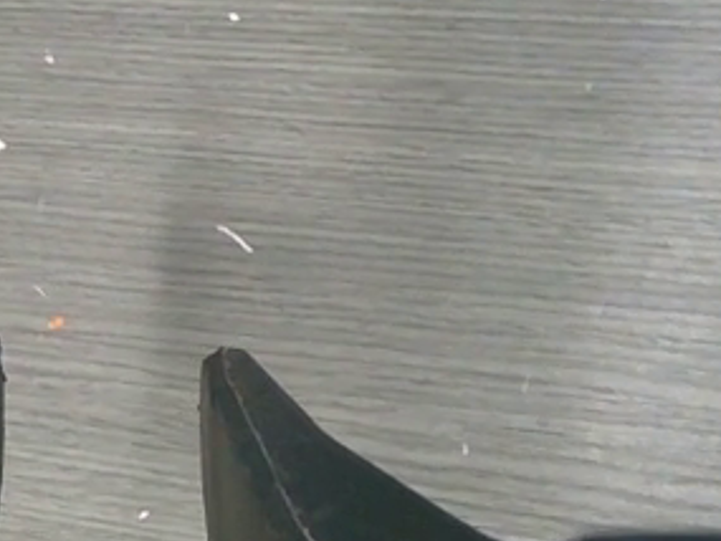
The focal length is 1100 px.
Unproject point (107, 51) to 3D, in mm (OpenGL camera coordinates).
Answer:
(-59, 52, -250)

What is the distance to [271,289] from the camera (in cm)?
25.5

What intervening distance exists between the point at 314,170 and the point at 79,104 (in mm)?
57

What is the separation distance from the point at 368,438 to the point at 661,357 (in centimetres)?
6.5

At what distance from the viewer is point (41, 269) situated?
0.836 feet

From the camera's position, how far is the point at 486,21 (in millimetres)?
250

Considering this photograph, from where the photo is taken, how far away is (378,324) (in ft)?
0.839

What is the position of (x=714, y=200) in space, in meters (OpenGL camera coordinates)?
(0.073, 0.015, -0.253)

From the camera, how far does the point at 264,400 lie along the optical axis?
0.119 metres

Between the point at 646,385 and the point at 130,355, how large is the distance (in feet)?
0.376

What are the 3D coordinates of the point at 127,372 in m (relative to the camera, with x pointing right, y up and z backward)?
(-0.056, -0.024, -0.257)

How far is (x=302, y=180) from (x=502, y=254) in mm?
47

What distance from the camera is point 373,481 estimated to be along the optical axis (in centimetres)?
9.7

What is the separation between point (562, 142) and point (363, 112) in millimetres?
43

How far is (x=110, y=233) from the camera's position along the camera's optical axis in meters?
0.254

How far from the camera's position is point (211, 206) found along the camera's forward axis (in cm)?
25.3

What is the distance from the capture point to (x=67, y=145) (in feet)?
0.828

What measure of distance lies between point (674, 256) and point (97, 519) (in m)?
0.144
